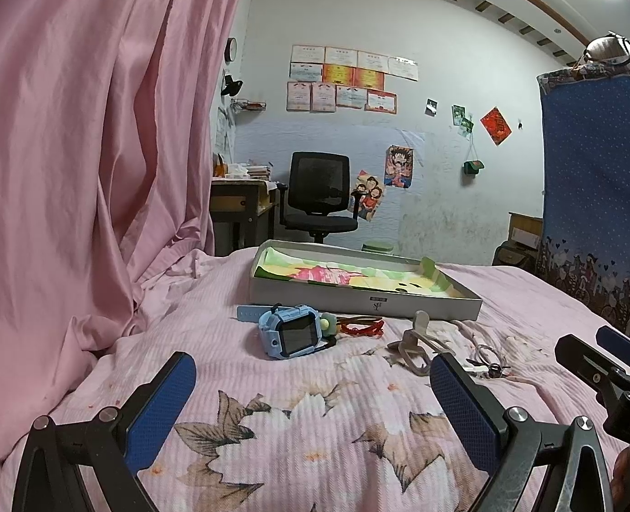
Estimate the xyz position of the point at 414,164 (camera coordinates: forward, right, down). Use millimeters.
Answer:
(2286, 875, -815)

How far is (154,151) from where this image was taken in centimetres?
51.0

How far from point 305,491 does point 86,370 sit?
1.199 feet

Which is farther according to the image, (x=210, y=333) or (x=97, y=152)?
(x=97, y=152)

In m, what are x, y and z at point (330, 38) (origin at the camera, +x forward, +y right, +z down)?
(1.974, 0.144, -1.986)

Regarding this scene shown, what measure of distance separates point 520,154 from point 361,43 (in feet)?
6.51

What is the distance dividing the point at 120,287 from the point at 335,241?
2.09 m

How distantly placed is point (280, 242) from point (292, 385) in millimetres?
408

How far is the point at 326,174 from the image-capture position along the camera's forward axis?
2.09 m

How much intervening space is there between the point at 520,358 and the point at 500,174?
9.217ft

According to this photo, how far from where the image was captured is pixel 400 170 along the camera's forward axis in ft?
7.53

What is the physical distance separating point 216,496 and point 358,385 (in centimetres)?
12.7

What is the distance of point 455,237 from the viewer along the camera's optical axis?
245.0 centimetres

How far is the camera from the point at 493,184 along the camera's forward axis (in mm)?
2345

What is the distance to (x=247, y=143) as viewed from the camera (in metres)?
2.16

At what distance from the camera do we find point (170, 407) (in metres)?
0.08

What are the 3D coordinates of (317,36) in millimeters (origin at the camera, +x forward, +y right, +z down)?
(1965, 26, -1995)

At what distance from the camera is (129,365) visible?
0.20 meters

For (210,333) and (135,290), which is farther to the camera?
(135,290)

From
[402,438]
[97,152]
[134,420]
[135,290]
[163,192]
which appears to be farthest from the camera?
[163,192]

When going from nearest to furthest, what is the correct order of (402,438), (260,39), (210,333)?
1. (402,438)
2. (210,333)
3. (260,39)

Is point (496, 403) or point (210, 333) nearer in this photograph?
point (496, 403)

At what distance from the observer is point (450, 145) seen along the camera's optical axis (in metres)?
2.25
